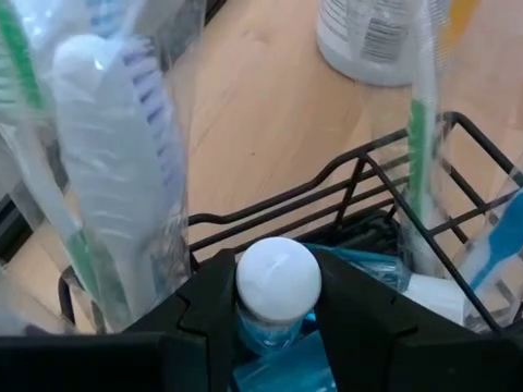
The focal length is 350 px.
required jaw opening for the white cap located at (279, 281) - 0.021 metres.
